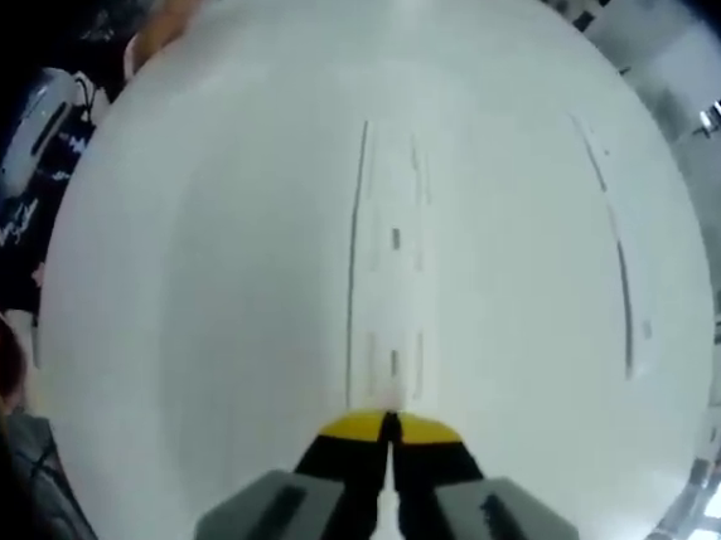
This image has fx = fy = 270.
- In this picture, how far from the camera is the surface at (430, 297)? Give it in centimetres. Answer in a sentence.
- That's 13.0 centimetres.
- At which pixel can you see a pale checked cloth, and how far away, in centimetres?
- I don't see the pale checked cloth anywhere in the frame.
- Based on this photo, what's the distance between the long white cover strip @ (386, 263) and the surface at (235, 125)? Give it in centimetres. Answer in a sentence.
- That's roughly 14.0 centimetres.
